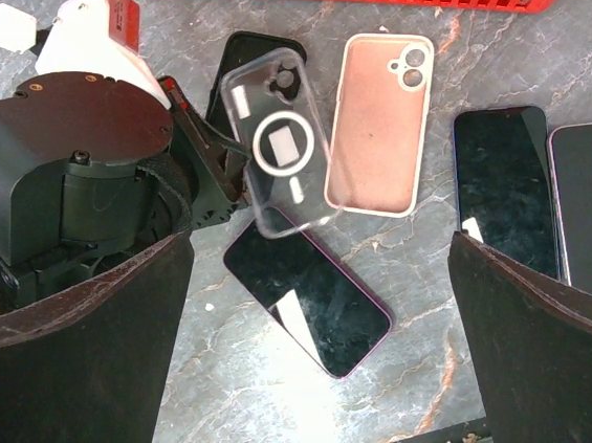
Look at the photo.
How long is the purple-edged phone from one end to the other?
(1) 14 centimeters (2) 31 centimeters
Answer:
1
How long is the phone case near <387, 61> from one end to the other?
(1) 7 centimeters (2) 15 centimeters
Answer:
2
how wide the phone case near <387, 61> is?
(1) 4 centimeters (2) 8 centimeters
Answer:
2
Looking at this photo, what's the depth of the phone case near <387, 61>?
(1) 19 centimeters (2) 39 centimeters
Answer:
2
